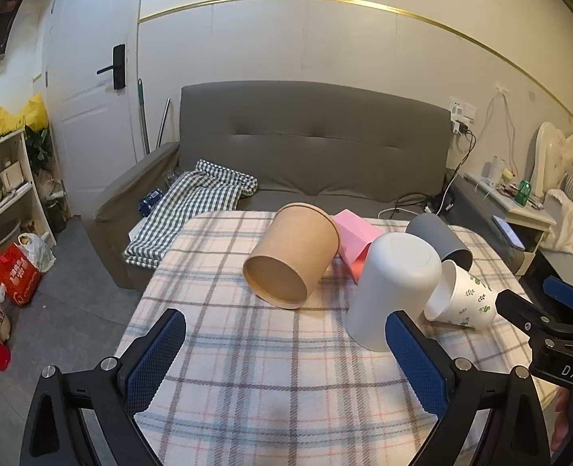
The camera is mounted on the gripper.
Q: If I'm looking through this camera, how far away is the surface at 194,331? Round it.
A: That's 9 in.
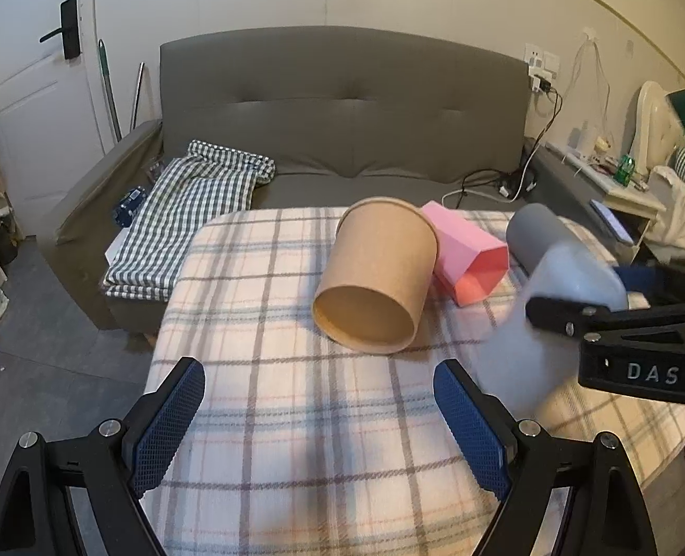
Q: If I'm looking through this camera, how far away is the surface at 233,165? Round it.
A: That's 33 in.
